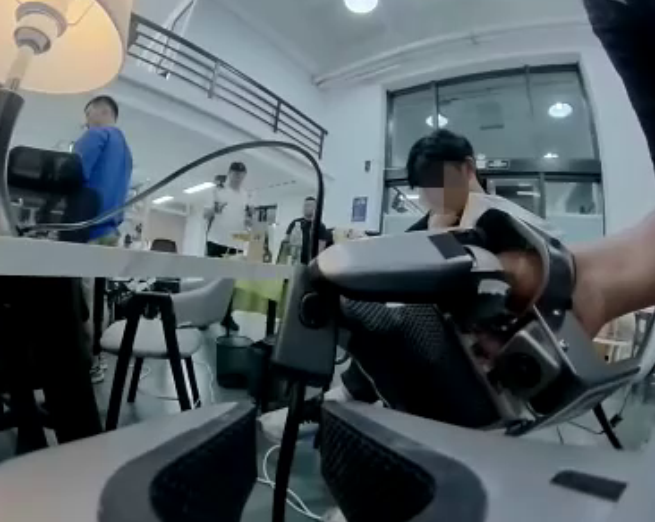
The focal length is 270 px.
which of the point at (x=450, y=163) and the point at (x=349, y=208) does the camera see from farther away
the point at (x=349, y=208)

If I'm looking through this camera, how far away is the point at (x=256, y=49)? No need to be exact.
385 centimetres

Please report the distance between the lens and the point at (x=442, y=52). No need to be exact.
397 centimetres

